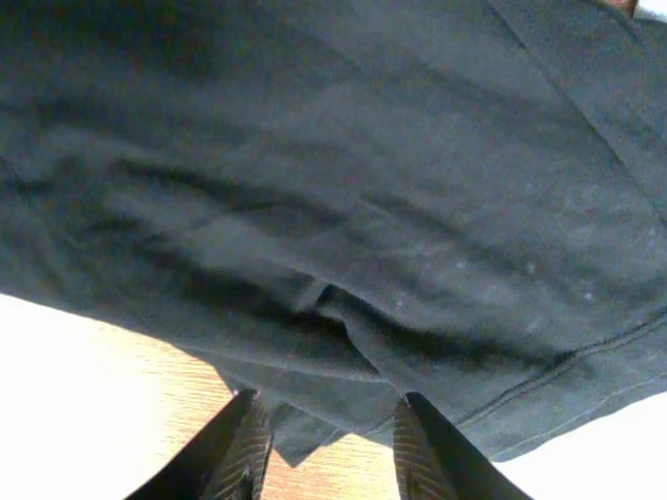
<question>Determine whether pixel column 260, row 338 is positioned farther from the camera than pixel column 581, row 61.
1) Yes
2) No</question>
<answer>1)</answer>
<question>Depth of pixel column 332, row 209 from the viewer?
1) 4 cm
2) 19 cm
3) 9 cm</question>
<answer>2)</answer>
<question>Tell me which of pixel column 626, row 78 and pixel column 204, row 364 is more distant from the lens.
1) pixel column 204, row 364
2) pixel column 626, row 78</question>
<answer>1)</answer>
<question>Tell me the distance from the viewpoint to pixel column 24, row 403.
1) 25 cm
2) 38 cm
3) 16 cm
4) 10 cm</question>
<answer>1)</answer>
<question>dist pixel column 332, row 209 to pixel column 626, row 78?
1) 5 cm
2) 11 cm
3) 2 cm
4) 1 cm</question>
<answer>2)</answer>
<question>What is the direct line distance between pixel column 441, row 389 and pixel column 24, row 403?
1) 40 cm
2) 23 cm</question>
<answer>2)</answer>
